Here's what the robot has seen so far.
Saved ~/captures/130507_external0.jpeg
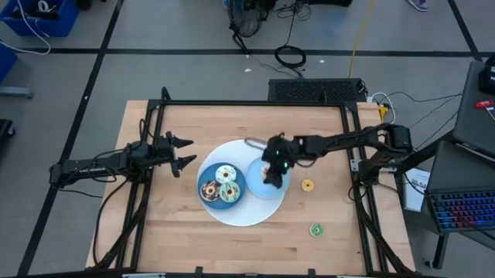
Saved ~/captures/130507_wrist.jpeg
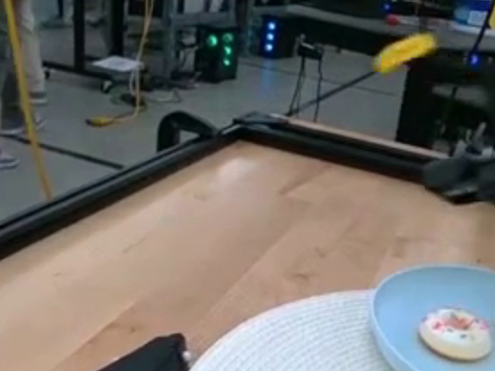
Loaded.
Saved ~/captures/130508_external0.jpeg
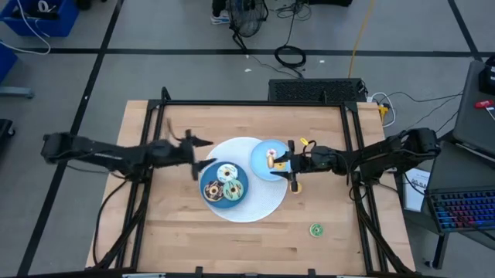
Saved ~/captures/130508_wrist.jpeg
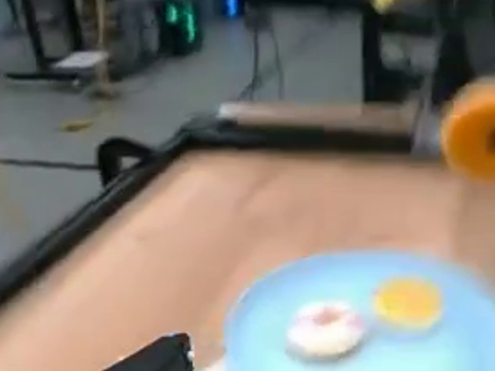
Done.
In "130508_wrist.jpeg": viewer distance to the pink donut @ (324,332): 15.3 in.
